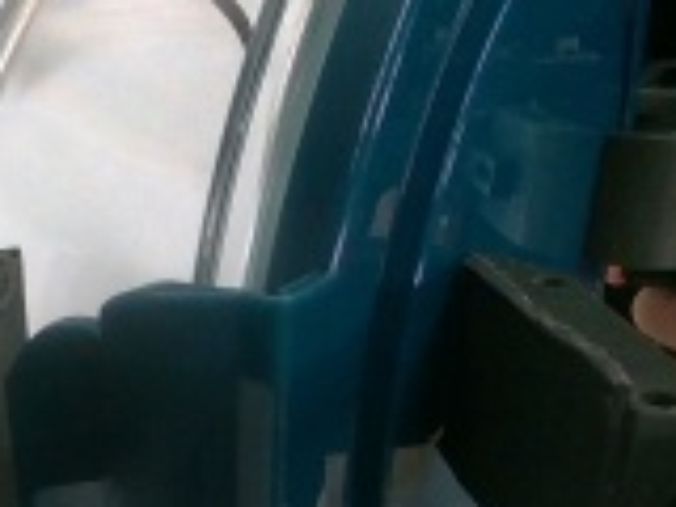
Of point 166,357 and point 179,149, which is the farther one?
point 179,149

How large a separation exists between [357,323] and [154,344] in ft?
0.070

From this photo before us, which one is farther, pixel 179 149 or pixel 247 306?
pixel 179 149

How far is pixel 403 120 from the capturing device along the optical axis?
94 mm

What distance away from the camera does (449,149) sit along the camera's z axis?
10.0cm

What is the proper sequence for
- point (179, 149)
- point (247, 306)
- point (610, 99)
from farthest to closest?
point (610, 99) > point (179, 149) > point (247, 306)

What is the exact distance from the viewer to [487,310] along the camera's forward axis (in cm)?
10.4

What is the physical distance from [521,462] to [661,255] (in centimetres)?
9.3

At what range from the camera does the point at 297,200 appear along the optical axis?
9.1 cm

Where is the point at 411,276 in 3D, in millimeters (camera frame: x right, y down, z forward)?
(7, 3, 98)

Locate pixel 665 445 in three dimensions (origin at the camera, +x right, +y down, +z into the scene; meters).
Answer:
(0.026, 0.016, 0.079)

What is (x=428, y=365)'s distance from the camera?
107mm

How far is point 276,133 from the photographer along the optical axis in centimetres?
9.4

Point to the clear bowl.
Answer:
(128, 111)

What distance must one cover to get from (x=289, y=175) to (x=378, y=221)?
0.033ft

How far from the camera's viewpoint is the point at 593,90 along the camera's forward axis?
168 mm

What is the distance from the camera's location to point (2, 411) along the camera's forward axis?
0.093 m
